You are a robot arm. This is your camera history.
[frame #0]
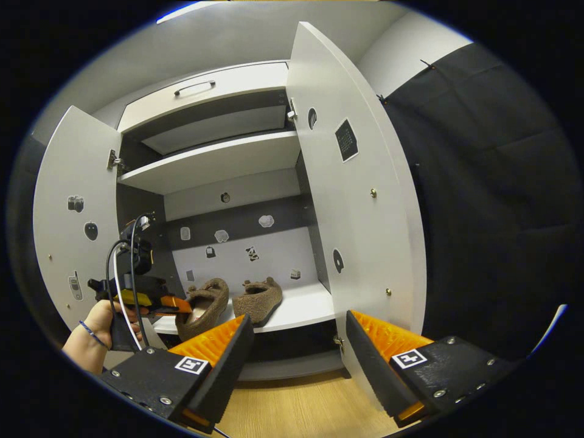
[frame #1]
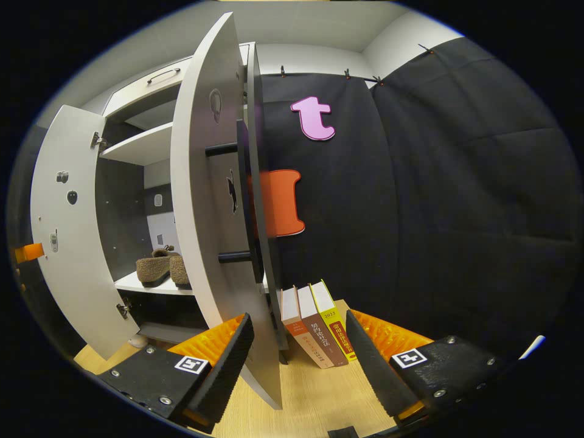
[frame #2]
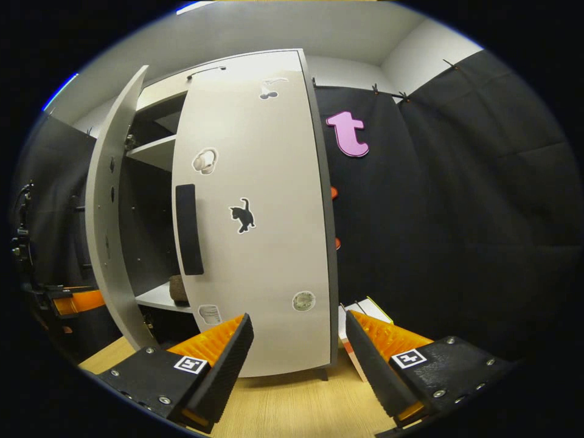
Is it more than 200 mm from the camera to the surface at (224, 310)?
Yes.
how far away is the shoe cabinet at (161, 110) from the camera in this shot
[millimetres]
453 mm.
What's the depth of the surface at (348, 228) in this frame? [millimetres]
846 mm.
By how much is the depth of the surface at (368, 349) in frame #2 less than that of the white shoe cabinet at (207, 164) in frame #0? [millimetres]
433 mm.
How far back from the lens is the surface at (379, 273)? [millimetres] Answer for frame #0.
188 mm.
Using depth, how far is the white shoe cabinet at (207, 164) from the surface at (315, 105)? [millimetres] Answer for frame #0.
380 mm.
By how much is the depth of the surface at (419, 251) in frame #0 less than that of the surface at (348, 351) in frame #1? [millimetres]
277 mm.
